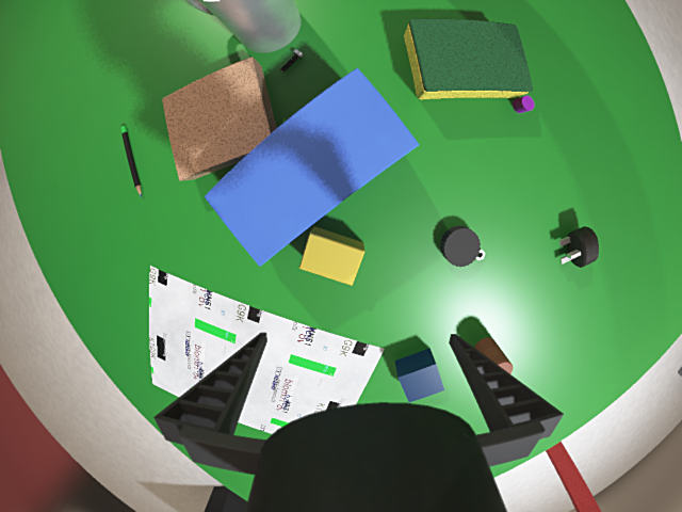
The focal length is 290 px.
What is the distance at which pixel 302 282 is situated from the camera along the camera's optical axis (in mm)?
295

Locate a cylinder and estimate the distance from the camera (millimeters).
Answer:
(494, 353), 273 millimeters

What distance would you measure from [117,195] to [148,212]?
0.189 feet

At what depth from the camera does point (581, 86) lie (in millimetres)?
213

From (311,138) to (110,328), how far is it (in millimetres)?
413

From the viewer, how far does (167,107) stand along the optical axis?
0.219 meters

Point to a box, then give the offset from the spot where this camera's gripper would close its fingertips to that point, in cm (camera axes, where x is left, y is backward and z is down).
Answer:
(310, 165), offset (3.1, -4.3, -10.7)

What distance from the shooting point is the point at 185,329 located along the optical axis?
1.055ft

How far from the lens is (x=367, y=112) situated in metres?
0.180

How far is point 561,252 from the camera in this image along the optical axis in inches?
10.68

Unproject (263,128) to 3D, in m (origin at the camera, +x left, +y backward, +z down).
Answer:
(0.066, -0.225, -0.109)

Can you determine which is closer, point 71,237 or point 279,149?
point 279,149

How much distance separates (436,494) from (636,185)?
457mm

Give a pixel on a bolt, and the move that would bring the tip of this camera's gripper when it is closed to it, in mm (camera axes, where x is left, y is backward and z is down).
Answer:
(292, 60), offset (56, -76, -228)

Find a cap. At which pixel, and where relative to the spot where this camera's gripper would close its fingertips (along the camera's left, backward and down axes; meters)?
(460, 245), offset (-0.105, -0.113, -0.055)

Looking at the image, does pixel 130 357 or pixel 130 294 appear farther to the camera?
pixel 130 357

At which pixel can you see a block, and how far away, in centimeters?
(333, 255), 25.2 centimeters

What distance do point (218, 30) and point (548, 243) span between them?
0.431 m

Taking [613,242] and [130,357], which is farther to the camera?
[130,357]

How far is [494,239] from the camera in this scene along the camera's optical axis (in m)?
0.272

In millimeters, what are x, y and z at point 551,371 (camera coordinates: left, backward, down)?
(-308, -320, 169)

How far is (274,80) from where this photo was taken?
0.782 feet
